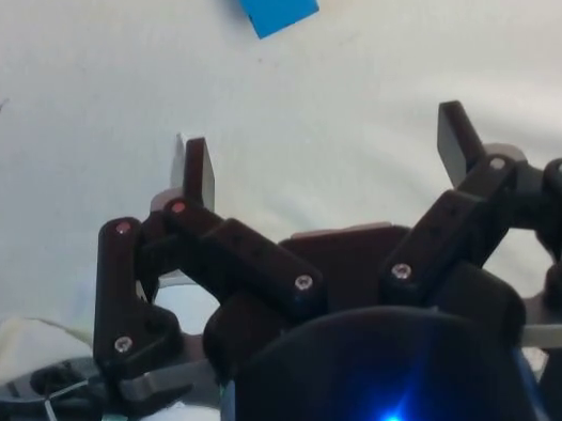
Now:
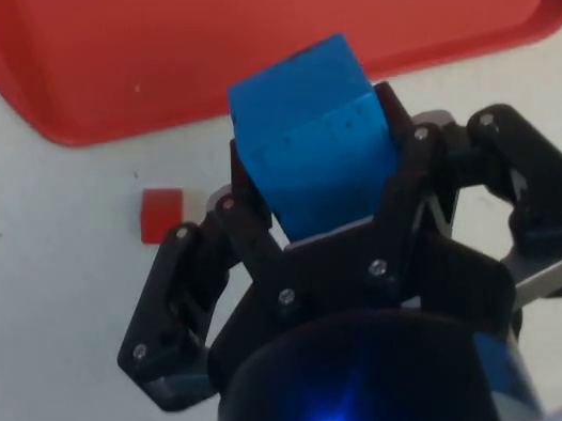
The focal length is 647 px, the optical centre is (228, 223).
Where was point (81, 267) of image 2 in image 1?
out of view
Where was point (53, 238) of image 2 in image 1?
out of view
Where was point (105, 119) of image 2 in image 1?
out of view
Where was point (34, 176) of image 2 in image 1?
out of view
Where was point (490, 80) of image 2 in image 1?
out of view
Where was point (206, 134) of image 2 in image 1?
out of view
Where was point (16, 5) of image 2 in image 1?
out of view
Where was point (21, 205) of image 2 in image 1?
out of view
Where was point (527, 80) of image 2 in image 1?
out of view
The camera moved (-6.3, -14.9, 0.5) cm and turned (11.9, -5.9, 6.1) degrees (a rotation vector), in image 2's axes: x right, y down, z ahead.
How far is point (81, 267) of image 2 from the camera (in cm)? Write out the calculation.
Same point in image 1: out of view, so can't triangulate
Estimated depth ≈ 49.5 cm
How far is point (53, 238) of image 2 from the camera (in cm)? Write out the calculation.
Same point in image 1: out of view, so can't triangulate
Estimated depth ≈ 48.2 cm
